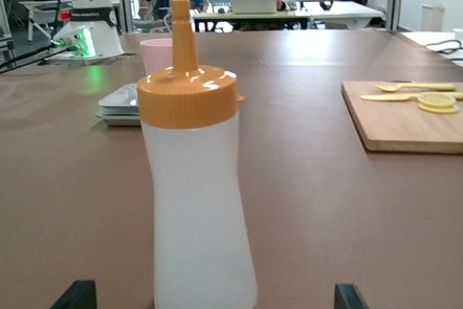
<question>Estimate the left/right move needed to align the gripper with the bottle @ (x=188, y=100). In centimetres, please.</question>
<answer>1.7 centimetres to the left</answer>
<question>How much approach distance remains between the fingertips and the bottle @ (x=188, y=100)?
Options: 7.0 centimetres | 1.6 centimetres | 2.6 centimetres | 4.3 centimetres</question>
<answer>4.3 centimetres</answer>
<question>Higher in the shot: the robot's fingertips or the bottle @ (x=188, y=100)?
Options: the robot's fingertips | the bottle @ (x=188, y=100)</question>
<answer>the bottle @ (x=188, y=100)</answer>
